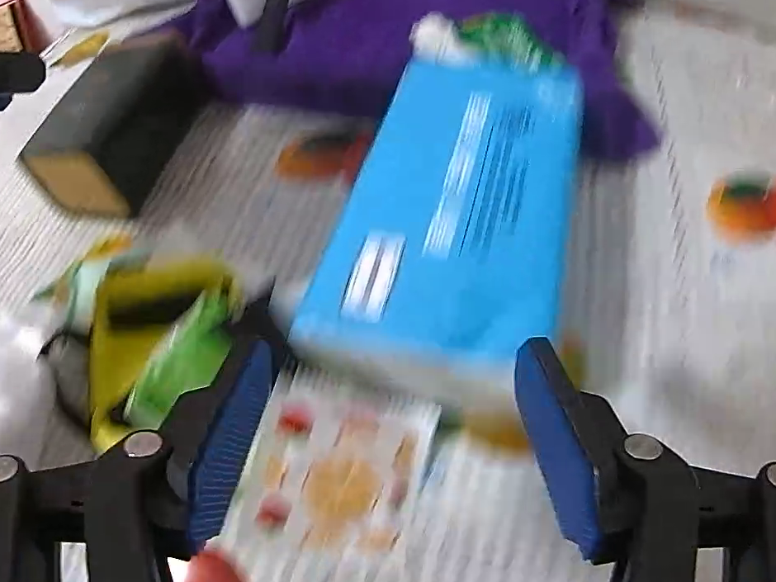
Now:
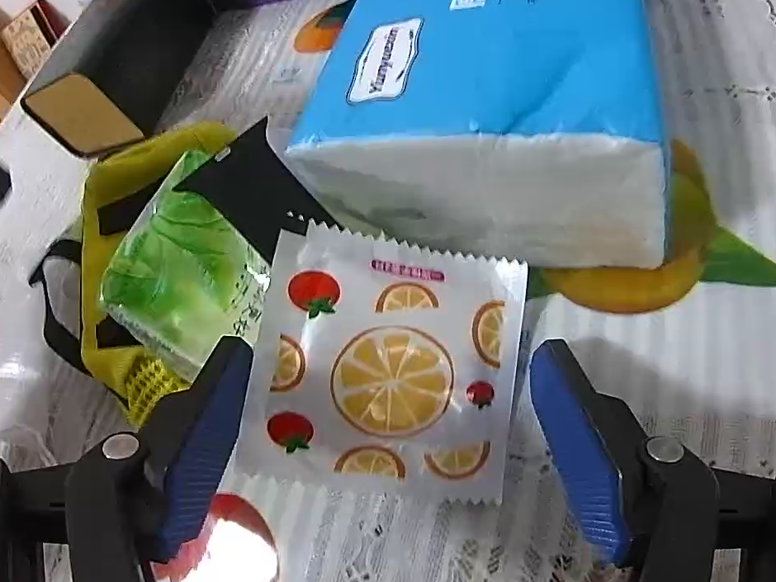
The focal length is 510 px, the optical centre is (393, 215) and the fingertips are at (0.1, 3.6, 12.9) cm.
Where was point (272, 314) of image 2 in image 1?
[266, 434]
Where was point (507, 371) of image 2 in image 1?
[413, 487]
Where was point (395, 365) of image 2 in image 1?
[348, 478]
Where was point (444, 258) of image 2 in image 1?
[383, 403]
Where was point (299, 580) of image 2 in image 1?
out of view
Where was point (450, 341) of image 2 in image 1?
[386, 467]
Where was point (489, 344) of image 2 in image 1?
[404, 471]
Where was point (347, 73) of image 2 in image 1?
[344, 273]
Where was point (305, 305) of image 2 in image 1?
[289, 429]
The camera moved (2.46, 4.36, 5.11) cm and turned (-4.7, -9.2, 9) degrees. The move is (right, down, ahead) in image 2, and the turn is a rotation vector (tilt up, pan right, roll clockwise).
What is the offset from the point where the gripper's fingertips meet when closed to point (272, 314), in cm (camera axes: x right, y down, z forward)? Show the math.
Same point in image 1: (266, 434)
Lens distortion: significant, but it mostly cancels in the depth
With the camera's turn undone = (266, 434) rotated by (4.7, 9.2, -9) degrees = (383, 392)
Parallax in x = 383 − 272 = 111 px
Pixels from centre = 383 − 393 = -10 px
Depth = (focal length × move right − pixels from centre × move ahead) ÷ parallax = (510 × 2.46 − (-10) × 5.11) ÷ 111 = (1254.6 − (-51.1)) ÷ 111 = 1305.7 ÷ 111 = 11.8 cm
Right of the camera ≈ -2.9 cm
Down from the camera ≈ 2.4 cm
Offset = (right, down, depth) − fingertips = (-2.9, 2.4, 11.8) − (0.1, 3.6, 12.9) = (-3.0, -1.2, -1.1) cm
If I closed now, would that point be between the fingertips? maybe
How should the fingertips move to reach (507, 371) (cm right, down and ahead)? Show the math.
Same point in image 1: (413, 487)
Lens distortion: too large to triangulate
Depth ≈ 12.2 cm
Right of the camera ≈ 2.9 cm
Down from the camera ≈ 3.9 cm
Offset = (right, down, depth) − fingertips = (2.9, 3.9, 12.2) − (0.1, 3.6, 12.9) = (2.8, 0.3, -0.7) cm
If I closed now, would that point be between the fingertips? maybe
